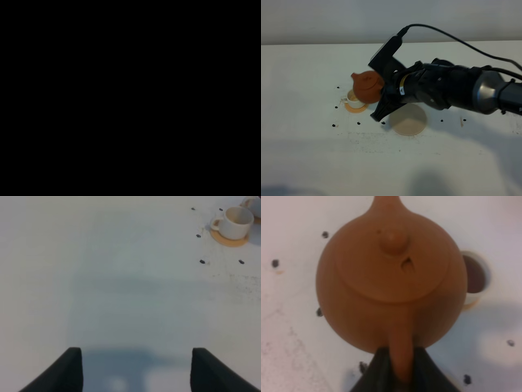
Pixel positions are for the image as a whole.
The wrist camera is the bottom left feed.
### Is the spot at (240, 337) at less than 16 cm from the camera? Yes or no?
No

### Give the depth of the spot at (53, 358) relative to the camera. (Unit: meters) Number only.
0.225

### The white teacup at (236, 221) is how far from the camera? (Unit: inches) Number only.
13.0

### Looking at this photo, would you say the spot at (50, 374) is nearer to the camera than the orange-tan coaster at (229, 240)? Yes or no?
Yes

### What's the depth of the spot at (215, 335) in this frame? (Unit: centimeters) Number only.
24.2

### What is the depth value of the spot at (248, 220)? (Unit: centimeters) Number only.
32.2

